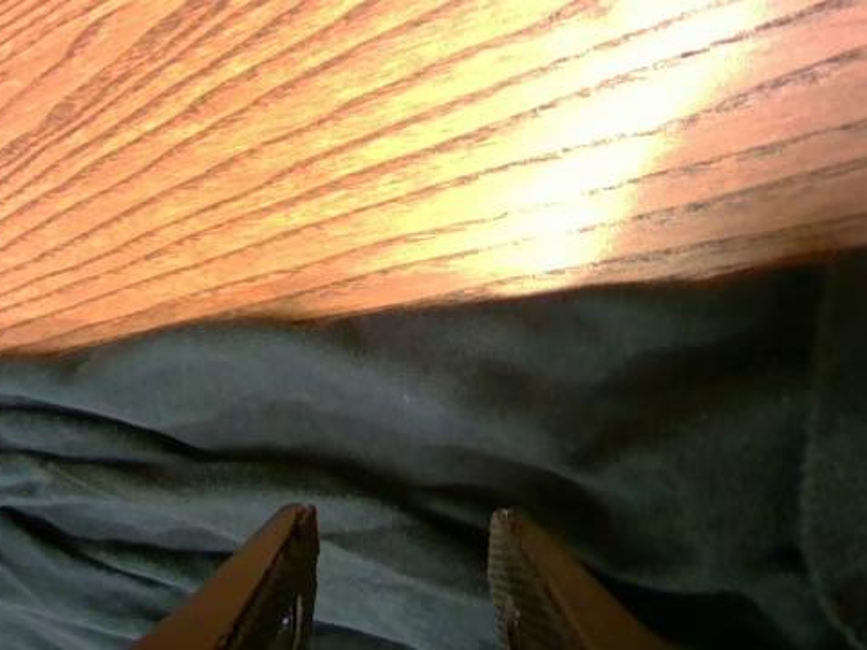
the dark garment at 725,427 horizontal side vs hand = right
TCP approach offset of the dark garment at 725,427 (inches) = 1.2
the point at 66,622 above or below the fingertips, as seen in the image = below
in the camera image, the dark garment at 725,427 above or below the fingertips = above
